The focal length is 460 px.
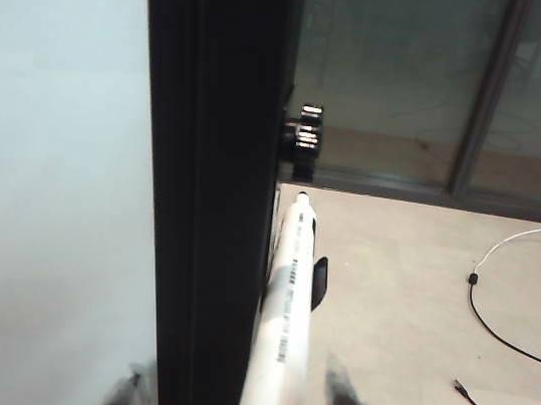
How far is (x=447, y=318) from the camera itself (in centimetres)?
137.1

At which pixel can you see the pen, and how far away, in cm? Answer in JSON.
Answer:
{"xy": [284, 328], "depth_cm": 12.7}

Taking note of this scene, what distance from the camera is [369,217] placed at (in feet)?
5.97

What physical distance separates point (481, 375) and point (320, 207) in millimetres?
856

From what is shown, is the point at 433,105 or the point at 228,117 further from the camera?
the point at 433,105

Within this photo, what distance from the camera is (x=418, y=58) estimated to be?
5.403 ft

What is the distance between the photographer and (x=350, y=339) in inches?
49.58

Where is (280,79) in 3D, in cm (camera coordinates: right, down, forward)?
(0.2, -2.8, 10.4)

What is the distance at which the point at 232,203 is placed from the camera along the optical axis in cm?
12.2

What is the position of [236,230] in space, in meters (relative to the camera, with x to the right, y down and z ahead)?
(-0.009, 0.008, 0.127)

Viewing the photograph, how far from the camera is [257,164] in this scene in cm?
11.5

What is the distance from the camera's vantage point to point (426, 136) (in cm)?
180.5

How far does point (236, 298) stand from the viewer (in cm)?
14.0

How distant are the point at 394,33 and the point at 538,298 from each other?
102.9 centimetres

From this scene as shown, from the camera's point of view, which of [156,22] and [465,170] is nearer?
[156,22]

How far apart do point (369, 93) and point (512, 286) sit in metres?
0.85

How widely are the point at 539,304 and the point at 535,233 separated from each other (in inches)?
19.50

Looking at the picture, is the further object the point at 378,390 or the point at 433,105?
the point at 433,105
